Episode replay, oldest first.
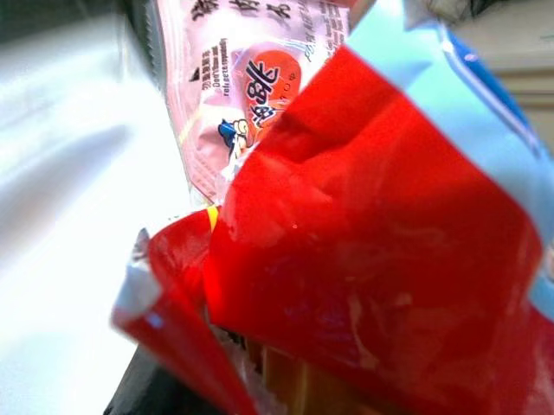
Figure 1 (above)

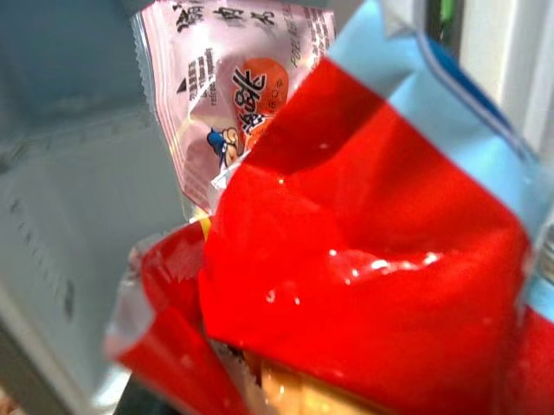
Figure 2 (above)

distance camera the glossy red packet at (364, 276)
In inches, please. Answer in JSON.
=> {"value_in": 2.3}
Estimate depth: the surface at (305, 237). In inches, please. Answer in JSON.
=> {"value_in": 2.4}
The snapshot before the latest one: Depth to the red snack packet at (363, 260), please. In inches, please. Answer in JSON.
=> {"value_in": 2.4}
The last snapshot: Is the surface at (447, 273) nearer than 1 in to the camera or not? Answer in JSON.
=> {"value": false}
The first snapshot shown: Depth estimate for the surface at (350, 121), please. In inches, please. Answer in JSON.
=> {"value_in": 2.7}
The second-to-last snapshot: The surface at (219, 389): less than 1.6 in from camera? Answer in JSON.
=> {"value": false}
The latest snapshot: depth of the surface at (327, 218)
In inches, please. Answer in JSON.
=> {"value_in": 2.5}
